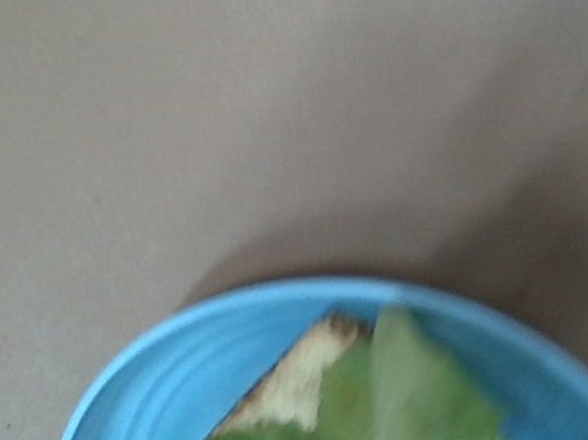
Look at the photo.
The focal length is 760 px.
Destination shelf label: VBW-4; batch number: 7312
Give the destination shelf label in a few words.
VBW-4
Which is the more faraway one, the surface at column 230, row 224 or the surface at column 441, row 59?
the surface at column 230, row 224
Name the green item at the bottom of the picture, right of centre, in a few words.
a leafy green, like lettuce
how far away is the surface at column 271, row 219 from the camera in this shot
0.235 metres
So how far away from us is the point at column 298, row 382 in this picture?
0.231 metres
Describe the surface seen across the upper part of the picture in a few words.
a plain greyish-brown surface
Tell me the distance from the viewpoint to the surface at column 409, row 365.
0.215 metres
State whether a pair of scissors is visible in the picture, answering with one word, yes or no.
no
